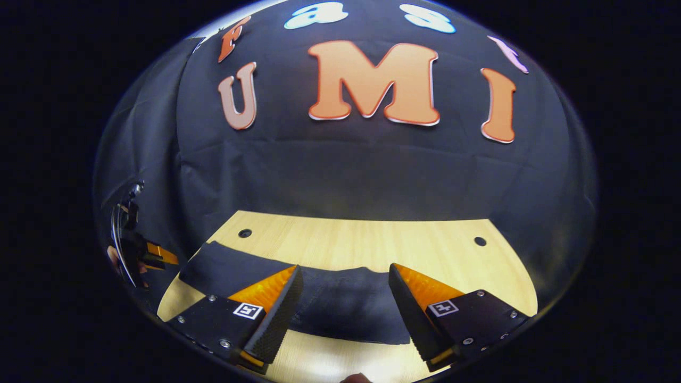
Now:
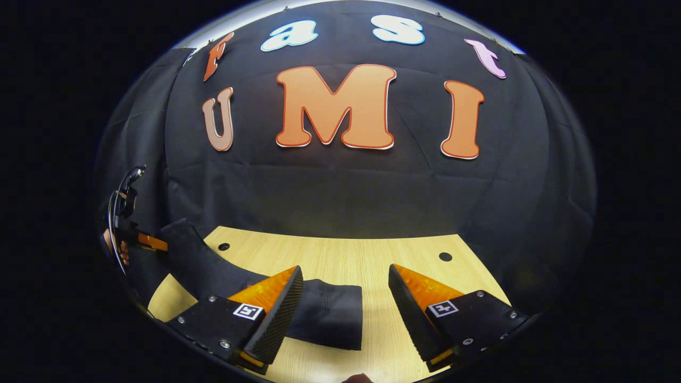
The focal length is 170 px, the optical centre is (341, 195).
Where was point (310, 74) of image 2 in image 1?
[348, 48]
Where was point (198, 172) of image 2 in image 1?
[215, 153]
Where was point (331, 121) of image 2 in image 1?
[374, 93]
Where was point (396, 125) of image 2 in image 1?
[440, 103]
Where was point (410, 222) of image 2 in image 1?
[447, 205]
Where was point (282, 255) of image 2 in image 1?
[313, 239]
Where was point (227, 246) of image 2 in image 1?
[249, 232]
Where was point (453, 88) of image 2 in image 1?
[489, 74]
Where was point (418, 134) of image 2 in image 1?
[460, 114]
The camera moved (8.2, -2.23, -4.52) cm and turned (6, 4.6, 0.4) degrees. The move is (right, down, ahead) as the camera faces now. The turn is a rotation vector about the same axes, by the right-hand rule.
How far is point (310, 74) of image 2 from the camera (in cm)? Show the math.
Same point in image 1: (348, 48)
Lens distortion: too large to triangulate
Estimated depth ≈ 38.5 cm
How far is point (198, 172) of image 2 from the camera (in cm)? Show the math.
Same point in image 1: (215, 153)
Lens distortion: too large to triangulate
Estimated depth ≈ 61.3 cm
